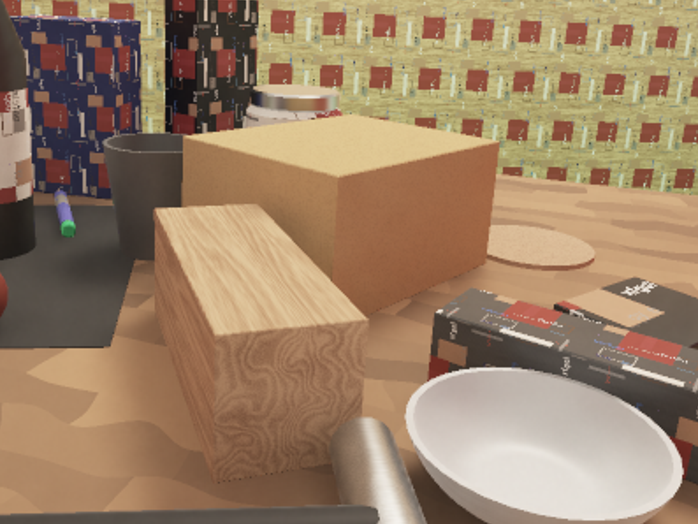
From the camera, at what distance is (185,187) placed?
49.0 centimetres

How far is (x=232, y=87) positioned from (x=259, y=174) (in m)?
0.279

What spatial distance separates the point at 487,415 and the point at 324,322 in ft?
0.309

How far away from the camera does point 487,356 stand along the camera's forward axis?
1.180ft

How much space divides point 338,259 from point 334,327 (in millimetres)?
129

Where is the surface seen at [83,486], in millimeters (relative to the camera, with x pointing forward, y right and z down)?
(290, -103, 86)

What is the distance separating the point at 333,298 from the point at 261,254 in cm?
6.1

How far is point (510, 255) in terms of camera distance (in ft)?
1.869

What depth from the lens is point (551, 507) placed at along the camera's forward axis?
295 mm

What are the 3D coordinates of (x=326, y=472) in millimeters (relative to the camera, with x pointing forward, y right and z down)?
(311, -10, 85)

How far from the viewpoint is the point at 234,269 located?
33.9 centimetres

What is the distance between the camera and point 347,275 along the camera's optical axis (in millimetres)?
431

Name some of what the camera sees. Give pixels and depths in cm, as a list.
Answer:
- bowl (542, 452): 32.9 cm
- coaster (537, 248): 59.0 cm
- box (210, 62): 65.4 cm

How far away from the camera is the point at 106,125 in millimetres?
633

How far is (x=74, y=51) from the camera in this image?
0.615 metres
